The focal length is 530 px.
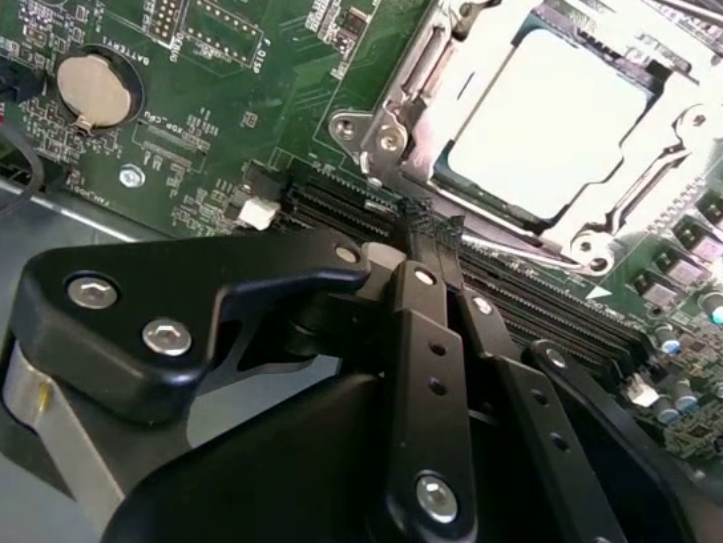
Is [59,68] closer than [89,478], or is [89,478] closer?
[89,478]

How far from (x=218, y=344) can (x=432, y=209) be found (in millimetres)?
88

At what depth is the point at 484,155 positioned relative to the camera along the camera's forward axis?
0.146 meters

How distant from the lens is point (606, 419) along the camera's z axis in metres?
0.101

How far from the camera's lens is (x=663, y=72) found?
0.133 m

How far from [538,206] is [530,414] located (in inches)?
3.34

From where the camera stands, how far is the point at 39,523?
0.233 metres

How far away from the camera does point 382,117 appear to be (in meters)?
0.145

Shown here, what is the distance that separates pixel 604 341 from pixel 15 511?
0.844ft

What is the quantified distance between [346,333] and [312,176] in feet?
0.211

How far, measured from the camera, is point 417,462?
0.065 meters

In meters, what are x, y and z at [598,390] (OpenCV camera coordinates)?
(0.051, 0.026, 0.112)

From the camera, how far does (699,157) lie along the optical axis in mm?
149

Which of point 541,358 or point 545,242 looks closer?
point 541,358

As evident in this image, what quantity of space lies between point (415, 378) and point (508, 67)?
9.0cm

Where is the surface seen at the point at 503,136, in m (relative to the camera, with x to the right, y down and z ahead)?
(0.039, -0.037, 0.143)

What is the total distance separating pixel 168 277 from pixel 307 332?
0.033 m

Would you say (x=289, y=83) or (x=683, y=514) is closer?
(x=683, y=514)

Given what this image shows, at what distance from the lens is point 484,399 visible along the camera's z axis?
9.7cm

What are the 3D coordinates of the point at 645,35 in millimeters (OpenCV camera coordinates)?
(72, -60, 130)

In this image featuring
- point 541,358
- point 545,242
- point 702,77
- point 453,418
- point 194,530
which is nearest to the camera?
point 194,530

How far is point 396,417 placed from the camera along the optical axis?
0.236ft

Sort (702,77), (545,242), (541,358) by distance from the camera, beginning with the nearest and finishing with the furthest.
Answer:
(541,358) < (702,77) < (545,242)
